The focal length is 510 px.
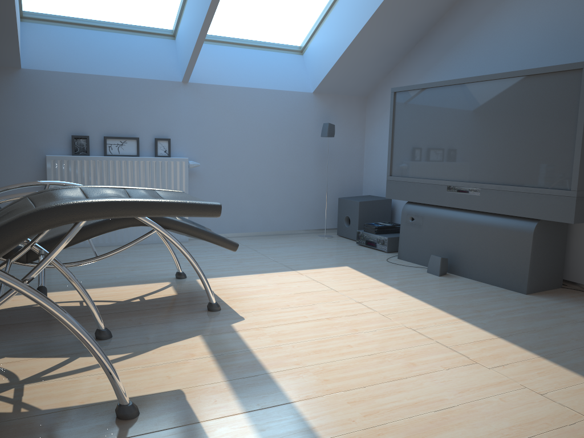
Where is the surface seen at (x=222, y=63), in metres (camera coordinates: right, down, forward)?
(-0.69, -1.55, 5.02)

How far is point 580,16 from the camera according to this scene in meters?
3.38

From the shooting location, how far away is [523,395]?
189 cm

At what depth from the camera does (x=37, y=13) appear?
4396 millimetres

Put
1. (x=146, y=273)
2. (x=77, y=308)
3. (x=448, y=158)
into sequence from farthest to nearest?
(x=448, y=158), (x=146, y=273), (x=77, y=308)

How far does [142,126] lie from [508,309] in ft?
11.2

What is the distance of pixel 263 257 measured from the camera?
4.22 m

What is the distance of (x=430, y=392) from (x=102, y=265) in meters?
2.73

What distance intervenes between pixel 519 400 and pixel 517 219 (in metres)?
1.79

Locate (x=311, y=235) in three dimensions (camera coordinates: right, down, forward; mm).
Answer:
(211, 174, 5411)

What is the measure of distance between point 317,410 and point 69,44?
4.01 meters

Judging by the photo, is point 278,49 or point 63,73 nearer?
point 63,73

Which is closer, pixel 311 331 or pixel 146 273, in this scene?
pixel 311 331

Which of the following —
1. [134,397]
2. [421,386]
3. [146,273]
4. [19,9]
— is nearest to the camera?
[134,397]

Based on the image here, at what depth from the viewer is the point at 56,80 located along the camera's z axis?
4.28 m

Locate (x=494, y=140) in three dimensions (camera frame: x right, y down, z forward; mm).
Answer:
(1402, -546, 3497)

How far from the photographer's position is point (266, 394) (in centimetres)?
184

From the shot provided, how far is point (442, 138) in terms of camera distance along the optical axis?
12.8ft

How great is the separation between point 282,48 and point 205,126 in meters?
1.29

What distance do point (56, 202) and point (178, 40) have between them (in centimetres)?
364

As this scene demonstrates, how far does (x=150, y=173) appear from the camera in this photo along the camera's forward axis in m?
4.59

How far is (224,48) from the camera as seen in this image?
511 cm

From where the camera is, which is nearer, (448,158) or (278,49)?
(448,158)
